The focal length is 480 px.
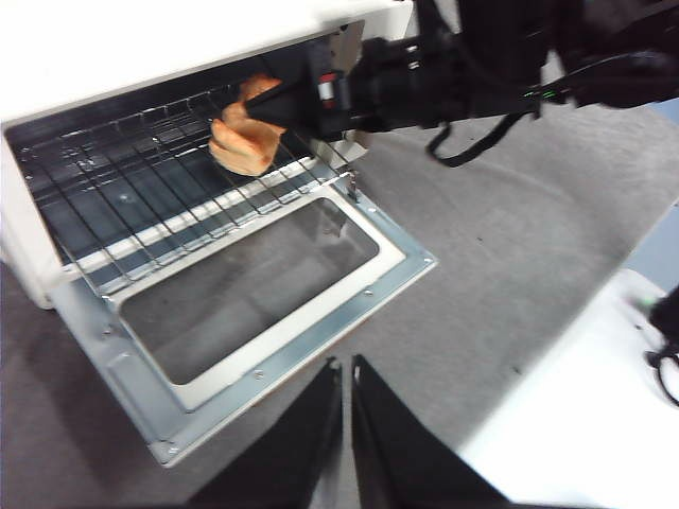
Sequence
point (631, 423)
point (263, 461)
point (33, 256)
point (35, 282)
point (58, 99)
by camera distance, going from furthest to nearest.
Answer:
point (631, 423)
point (35, 282)
point (33, 256)
point (58, 99)
point (263, 461)

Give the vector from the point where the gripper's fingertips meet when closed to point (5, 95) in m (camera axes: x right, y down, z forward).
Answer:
(-0.176, -0.111, 0.124)

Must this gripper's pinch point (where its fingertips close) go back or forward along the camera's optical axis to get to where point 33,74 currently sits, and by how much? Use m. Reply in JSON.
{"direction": "forward", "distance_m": 0.136}

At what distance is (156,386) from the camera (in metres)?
0.338

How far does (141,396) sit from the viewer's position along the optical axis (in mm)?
332

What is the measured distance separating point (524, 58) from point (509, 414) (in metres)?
0.295

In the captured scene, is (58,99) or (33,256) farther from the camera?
(33,256)

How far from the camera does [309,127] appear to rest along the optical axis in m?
0.382

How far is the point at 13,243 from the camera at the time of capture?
0.998ft

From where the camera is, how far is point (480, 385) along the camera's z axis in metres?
0.439

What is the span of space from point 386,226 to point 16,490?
356mm

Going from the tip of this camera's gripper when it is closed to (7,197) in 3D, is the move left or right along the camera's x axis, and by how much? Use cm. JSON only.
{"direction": "left", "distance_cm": 19.5}

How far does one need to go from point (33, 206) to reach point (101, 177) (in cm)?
16.0

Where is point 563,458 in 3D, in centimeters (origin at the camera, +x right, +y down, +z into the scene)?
(18.4, 17.4, 41.3)

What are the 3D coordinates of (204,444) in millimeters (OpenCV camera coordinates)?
(-107, 141, 360)

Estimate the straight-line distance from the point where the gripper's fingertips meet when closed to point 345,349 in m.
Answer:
0.315

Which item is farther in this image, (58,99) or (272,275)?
(272,275)

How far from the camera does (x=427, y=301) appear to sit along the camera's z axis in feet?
1.590

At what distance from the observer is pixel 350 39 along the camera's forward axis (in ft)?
1.300

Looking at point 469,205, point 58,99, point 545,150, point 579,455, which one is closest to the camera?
point 58,99

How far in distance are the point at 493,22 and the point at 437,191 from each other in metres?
0.309

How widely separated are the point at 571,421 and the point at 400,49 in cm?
35.1

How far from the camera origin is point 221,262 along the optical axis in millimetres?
459

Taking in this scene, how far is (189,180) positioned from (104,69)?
0.203m

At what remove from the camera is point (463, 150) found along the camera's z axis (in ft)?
2.121

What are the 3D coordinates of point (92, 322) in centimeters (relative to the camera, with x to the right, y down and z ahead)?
(-18.8, 5.0, 35.7)

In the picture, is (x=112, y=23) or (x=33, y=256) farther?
(x=33, y=256)
